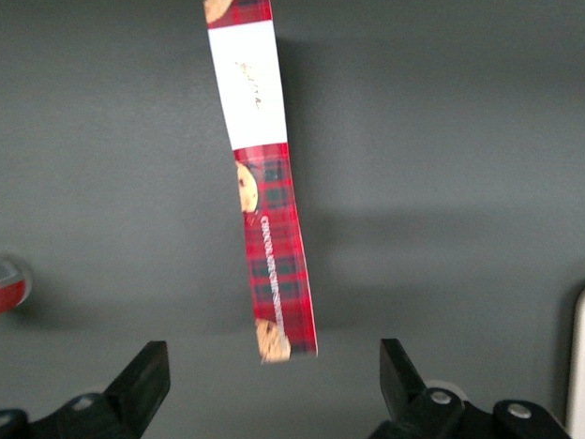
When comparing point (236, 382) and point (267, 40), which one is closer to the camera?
point (267, 40)

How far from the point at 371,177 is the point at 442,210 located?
68mm

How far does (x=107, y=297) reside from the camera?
0.33m

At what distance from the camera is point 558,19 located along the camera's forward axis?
11.43 inches

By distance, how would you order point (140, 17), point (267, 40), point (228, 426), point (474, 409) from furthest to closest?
point (228, 426) > point (140, 17) > point (267, 40) > point (474, 409)

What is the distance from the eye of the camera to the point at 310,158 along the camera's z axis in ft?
1.01

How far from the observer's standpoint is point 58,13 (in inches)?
11.55

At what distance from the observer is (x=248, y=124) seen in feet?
0.72

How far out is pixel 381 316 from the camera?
12.84 inches

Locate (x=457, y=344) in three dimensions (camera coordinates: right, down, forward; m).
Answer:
(0.153, 0.116, 0.332)

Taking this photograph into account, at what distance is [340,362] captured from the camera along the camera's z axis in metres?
0.33

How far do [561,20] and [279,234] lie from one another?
0.29 meters

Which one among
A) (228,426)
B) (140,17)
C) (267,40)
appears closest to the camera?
(267,40)

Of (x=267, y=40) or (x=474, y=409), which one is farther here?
(x=267, y=40)

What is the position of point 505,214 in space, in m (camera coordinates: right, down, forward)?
(0.186, -0.004, 0.313)

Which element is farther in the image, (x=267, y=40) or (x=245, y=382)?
(x=245, y=382)

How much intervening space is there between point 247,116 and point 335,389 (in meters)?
0.26

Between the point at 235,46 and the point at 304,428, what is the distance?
0.33 metres

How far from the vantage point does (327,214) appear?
31.4cm

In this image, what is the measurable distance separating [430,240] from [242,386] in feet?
0.71

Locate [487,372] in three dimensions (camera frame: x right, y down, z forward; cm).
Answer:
(18.4, 14.5, 33.6)

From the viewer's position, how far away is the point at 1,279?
294 mm

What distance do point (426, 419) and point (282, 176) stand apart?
0.518ft
